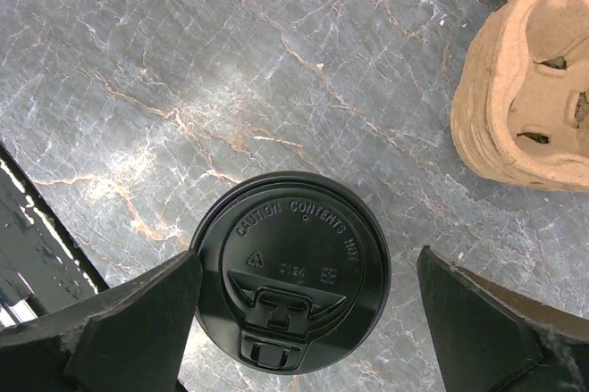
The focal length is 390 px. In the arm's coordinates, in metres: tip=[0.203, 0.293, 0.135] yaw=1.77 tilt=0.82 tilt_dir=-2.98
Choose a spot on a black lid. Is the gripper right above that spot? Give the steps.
Black lid: pixel (290, 242)
Going straight down, the gripper lands at: (307, 253)
Offset right in the picture ~ -0.007 m
Offset up in the picture ~ 0.005 m
Picture right, in the arm's axes = (cos(yaw), sin(yaw)) = (cos(1.77), sin(1.77)) = (-0.198, 0.980)
Picture up, in the arm's axes = (-sin(yaw), cos(yaw)) = (-0.980, -0.198)
Move = offset right * picture right + offset up * picture up = -0.007 * (-0.198, 0.980) + 0.005 * (-0.980, -0.198) = (-0.004, -0.008) m
Goal = tip + move = (0.203, 0.293) + (-0.004, -0.008) = (0.199, 0.285) m
Distance to move = sqrt((-0.004)**2 + (-0.008)**2) = 0.009 m
Lined up (within 0.02 m)? 0.009 < 0.02, so yes
